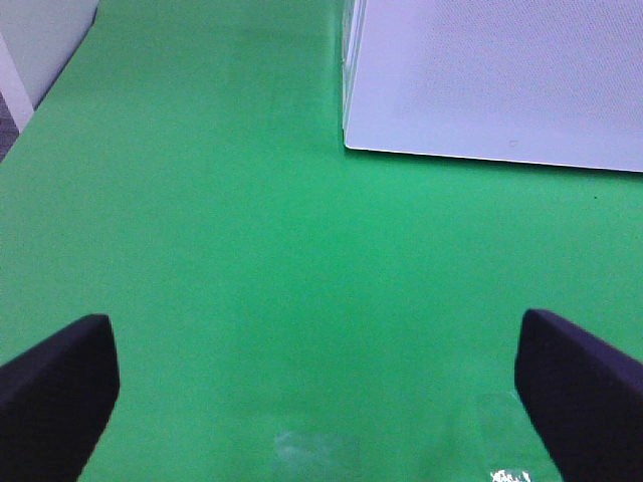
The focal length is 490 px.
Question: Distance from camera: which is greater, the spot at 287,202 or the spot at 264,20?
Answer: The spot at 264,20.

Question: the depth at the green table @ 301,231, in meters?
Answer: 0.47m.

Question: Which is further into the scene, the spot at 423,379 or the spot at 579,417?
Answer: The spot at 423,379.

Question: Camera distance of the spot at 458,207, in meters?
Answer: 0.51m.

